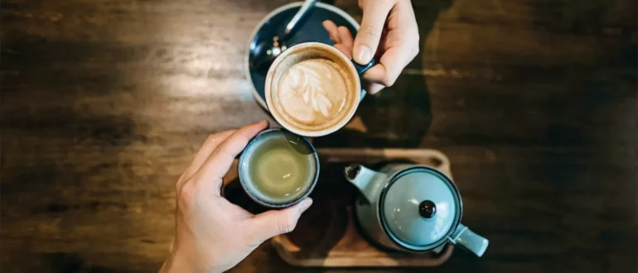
What depth does the camera see the green tea in cup @ column 278, row 168 at?
1) 1113 mm 2) 625 mm
=> 2) 625 mm
How distant is the light blue teapot @ column 411, row 208 from the cappuccino in cup @ column 312, row 89?
1) 84 mm 2) 153 mm
=> 2) 153 mm
The white ceramic cup @ column 351, row 95 to the green tea in cup @ column 278, row 168, how far?
1) 197 mm 2) 110 mm
=> 2) 110 mm
Report the point-to-point distance between point column 141, row 24 and point column 256, row 164.
1) 1064 mm 2) 515 mm 3) 120 mm 4) 249 mm
=> 4) 249 mm
